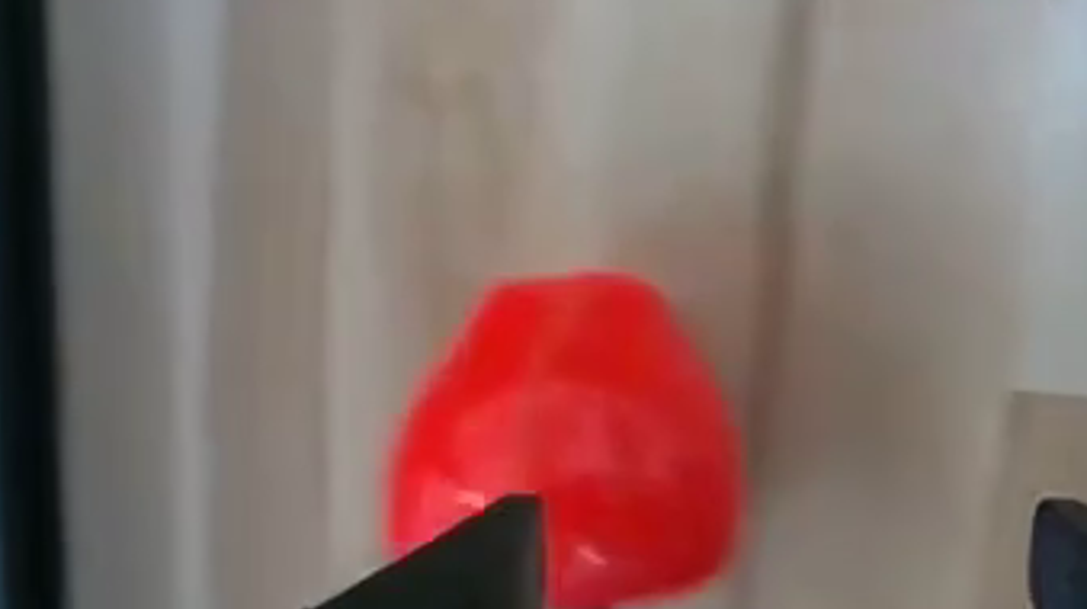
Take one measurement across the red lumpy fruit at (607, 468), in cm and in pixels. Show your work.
Actual span ~ 5.6 cm
Opposite edges: (432, 368), (735, 542)
Span in pixels = sqrt((735 - 432)**2 + (542 - 368)**2) = 349 px
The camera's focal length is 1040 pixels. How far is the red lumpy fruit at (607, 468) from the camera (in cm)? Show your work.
Distance from the camera = focal length * actual span / span in pixels = 1040 * 5.6 / 349 = 16.7 cm
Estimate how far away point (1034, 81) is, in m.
0.189
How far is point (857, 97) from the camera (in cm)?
19.0
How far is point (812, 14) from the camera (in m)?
0.187
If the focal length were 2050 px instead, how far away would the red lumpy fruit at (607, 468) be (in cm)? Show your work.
Distance from the camera = focal length * actual span / span in pixels = 2050 * 5.6 / 349 = 32.9 cm
